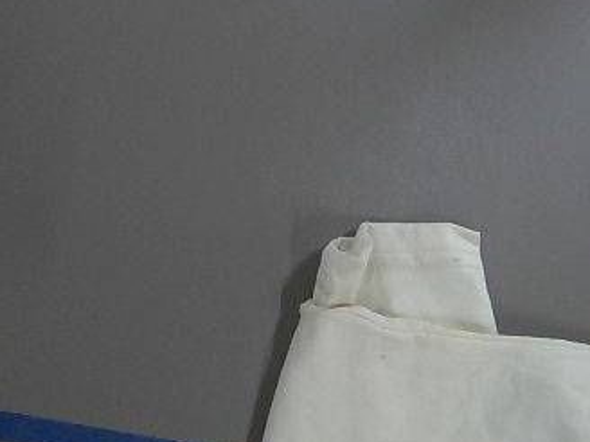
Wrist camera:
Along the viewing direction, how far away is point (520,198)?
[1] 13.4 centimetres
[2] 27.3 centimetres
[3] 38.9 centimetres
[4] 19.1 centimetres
3
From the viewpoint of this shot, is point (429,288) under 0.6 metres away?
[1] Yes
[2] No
1
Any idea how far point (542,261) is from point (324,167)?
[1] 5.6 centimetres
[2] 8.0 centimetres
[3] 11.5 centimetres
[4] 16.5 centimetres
3
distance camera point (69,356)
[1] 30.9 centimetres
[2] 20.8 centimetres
1
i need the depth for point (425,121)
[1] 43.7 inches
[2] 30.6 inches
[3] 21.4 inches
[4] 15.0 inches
4
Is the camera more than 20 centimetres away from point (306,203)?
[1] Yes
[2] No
1
